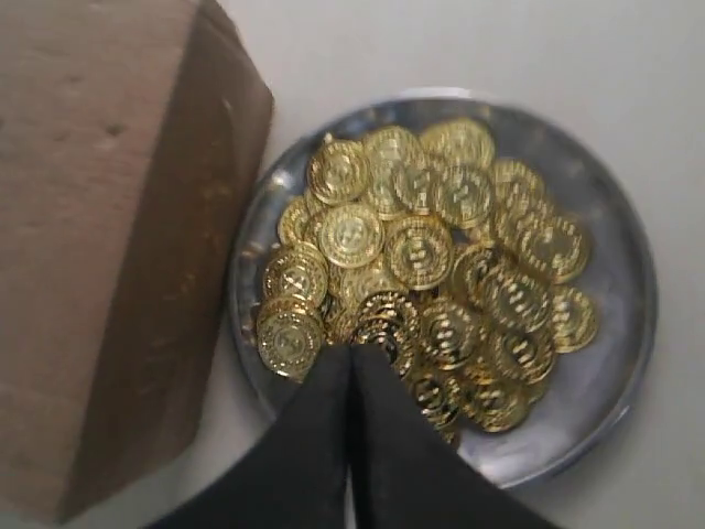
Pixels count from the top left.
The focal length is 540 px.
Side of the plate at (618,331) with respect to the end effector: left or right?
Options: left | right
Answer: right
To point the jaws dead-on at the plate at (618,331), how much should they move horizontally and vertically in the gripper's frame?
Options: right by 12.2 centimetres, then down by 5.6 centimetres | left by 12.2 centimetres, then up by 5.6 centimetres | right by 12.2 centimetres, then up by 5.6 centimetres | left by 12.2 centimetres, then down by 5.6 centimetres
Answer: right by 12.2 centimetres, then down by 5.6 centimetres
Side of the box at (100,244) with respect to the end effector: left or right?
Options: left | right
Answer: left
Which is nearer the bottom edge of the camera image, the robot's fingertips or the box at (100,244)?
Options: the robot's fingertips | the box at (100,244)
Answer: the robot's fingertips
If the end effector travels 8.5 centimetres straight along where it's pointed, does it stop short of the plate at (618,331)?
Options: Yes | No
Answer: Yes
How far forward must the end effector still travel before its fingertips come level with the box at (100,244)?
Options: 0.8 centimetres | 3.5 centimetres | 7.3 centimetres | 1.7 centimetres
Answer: 7.3 centimetres
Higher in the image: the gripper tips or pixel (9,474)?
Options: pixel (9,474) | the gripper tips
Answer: the gripper tips
